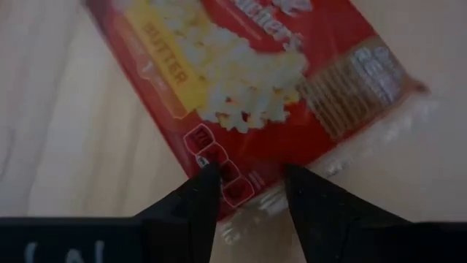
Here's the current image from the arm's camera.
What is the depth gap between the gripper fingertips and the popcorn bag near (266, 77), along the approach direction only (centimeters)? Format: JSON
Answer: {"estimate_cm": 1.0}
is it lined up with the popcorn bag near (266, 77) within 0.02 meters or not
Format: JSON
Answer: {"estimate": false}
